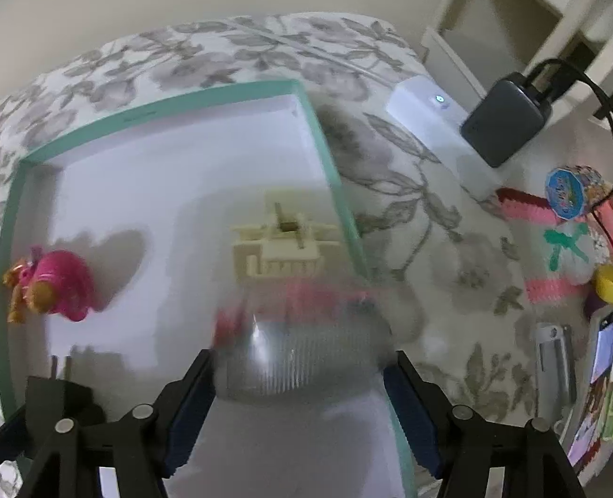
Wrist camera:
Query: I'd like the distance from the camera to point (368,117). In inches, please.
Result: 8.4 inches
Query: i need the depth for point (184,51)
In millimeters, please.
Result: 227 millimeters
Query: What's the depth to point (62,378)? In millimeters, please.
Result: 116 millimeters
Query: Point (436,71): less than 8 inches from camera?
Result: Nope
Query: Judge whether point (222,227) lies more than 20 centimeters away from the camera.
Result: Nope
